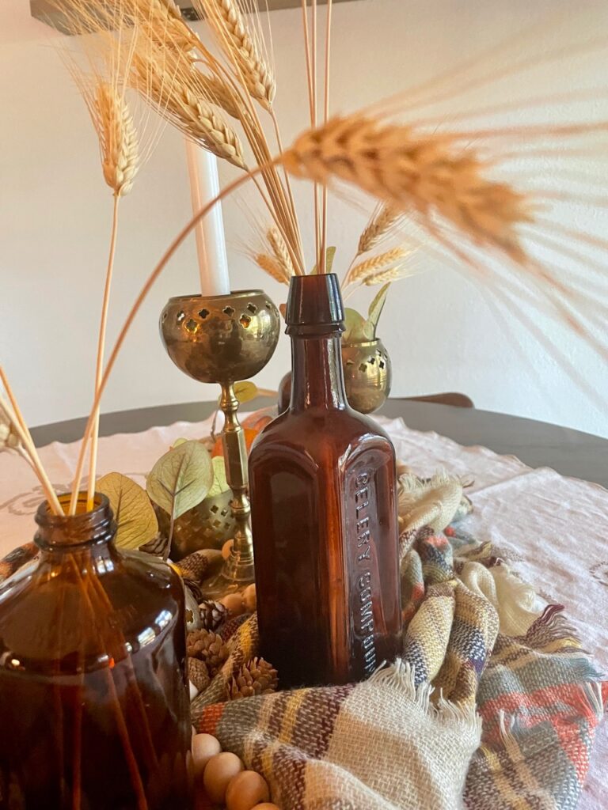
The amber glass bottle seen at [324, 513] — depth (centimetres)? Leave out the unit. 49.7
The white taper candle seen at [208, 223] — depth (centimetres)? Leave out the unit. 60.0
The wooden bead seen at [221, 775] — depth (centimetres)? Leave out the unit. 46.2
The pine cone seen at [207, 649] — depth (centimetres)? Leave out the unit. 55.1
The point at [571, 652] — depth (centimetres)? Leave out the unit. 56.2
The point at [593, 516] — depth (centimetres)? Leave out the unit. 78.5
